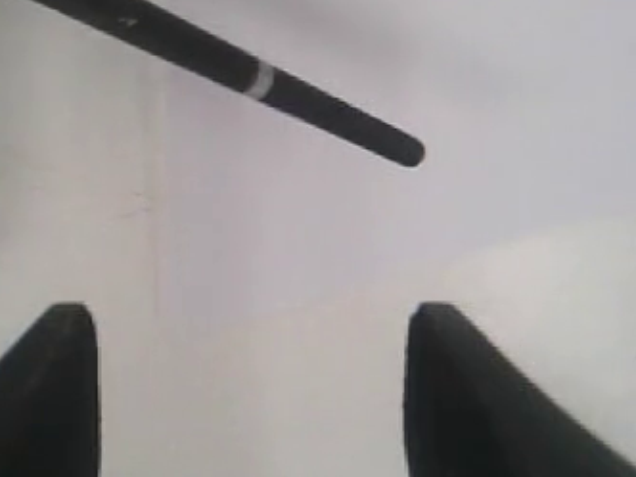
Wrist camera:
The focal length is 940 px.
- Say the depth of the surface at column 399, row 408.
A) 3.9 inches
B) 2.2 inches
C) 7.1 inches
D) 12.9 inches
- D
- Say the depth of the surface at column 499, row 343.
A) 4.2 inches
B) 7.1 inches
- A
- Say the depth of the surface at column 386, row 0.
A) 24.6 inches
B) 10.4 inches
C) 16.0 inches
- B
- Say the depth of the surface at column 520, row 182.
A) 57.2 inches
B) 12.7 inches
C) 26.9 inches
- B
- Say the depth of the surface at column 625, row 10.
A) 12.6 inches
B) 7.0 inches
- A
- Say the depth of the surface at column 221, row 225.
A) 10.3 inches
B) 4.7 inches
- A
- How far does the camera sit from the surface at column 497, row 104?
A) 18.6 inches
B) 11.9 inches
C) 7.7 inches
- B
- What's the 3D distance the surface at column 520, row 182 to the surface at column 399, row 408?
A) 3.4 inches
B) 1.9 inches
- A
